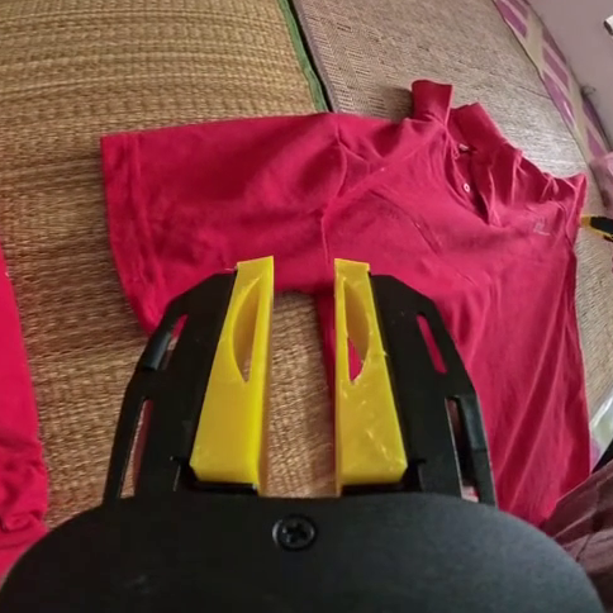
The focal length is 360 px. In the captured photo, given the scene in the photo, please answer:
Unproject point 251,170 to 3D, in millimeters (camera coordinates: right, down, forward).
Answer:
(-54, -130, 324)

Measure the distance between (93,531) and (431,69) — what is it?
0.80 metres

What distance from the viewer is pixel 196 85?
0.34m

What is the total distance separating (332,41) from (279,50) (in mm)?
122

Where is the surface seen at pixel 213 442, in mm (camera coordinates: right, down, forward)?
(-19, 29, 71)

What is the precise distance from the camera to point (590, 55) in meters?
1.15

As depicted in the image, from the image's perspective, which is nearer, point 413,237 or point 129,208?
point 129,208

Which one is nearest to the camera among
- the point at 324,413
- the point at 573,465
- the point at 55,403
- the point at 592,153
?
the point at 55,403

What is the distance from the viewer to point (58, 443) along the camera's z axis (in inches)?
9.51

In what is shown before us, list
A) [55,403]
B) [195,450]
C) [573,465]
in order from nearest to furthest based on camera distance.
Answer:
[195,450] → [55,403] → [573,465]

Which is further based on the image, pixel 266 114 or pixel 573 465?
pixel 573 465

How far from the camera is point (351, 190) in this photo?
1.255 feet

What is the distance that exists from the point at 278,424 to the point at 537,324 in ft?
1.62

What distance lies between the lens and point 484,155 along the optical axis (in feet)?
1.81

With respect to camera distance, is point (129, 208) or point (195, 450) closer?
point (195, 450)

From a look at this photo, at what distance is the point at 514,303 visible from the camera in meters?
0.53

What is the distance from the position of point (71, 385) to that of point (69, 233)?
0.13 meters

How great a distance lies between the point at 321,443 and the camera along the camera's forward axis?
344 mm

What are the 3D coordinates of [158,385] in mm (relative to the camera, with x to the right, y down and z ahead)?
(-35, 19, 80)

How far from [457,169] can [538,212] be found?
226mm

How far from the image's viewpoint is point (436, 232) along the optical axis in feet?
1.45

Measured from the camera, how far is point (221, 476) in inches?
2.60

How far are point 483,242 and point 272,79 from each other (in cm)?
38.0
